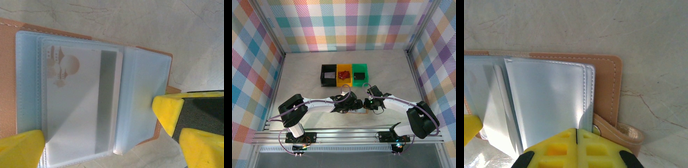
- range to the card holder at <7, 70>: 8.3 cm
- farther one between the surface at <208, 140> and the surface at <96, 154>: the surface at <96, 154>
- the surface at <78, 111> depth from viewpoint: 9.8 cm
- less depth (the surface at <34, 40> vs the surface at <210, 94>): the surface at <34, 40>
- the surface at <155, 82> distance to camera: 13.9 cm
